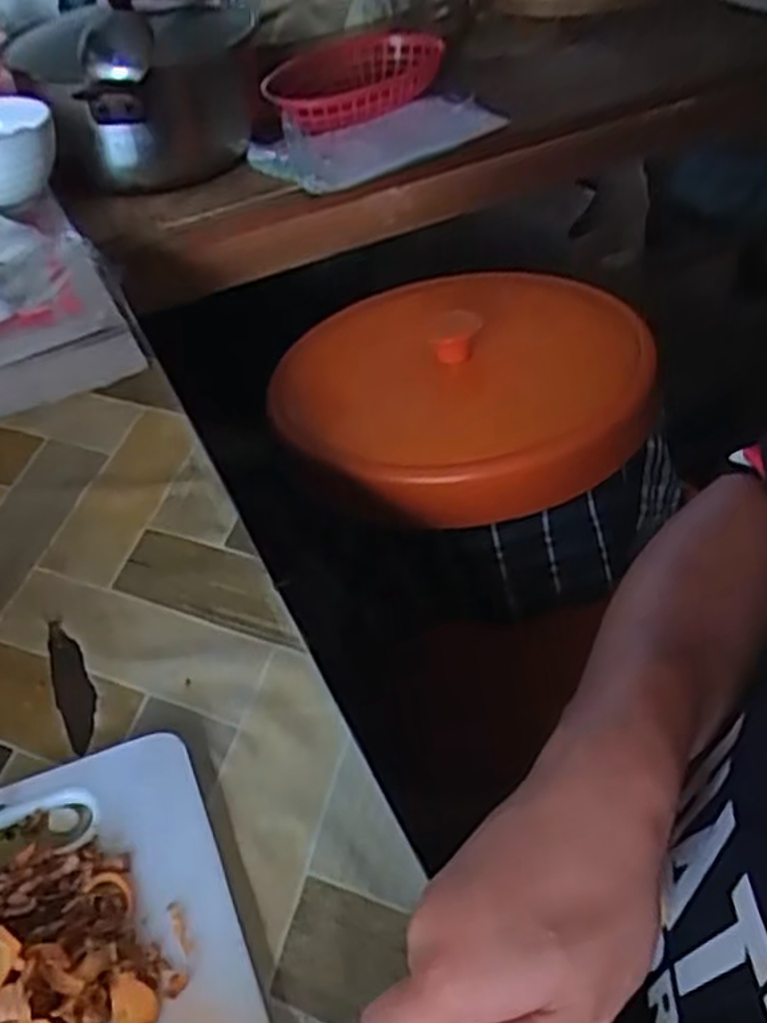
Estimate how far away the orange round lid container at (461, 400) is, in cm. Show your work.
Edge pixels: (266, 400), (653, 400)
Actual size ≈ 33.2 cm
Size in pixels = 653 − 266 = 387 px
Focal length ≈ 900 px
Distance from the camera = focal length × actual size / size in pixels = 900 × 33.2 / 387 = 77.2 cm
